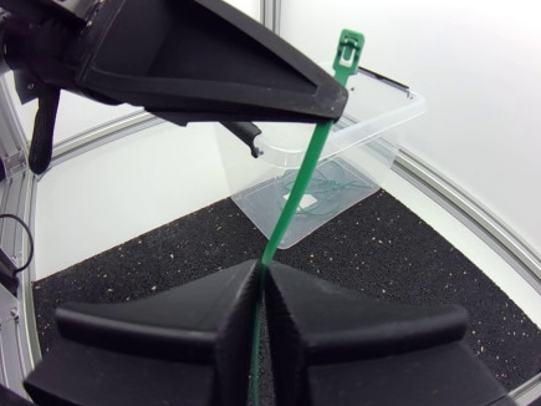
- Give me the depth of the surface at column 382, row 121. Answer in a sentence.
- Looking through the camera, the surface at column 382, row 121 is about 29.3 centimetres away.
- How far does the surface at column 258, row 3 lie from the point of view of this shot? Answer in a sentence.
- The distance from the camera to the surface at column 258, row 3 is 63.2 centimetres.
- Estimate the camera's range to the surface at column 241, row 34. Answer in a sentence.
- The estimated depth of the surface at column 241, row 34 from the camera is 7.6 centimetres.
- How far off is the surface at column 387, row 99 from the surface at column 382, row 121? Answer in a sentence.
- Taking depth into account, the surface at column 382, row 121 and the surface at column 387, row 99 are 15.0 centimetres apart.
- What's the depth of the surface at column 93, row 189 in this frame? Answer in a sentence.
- The surface at column 93, row 189 appears at a camera distance of 47.3 centimetres.
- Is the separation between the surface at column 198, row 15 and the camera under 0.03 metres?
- Nope.
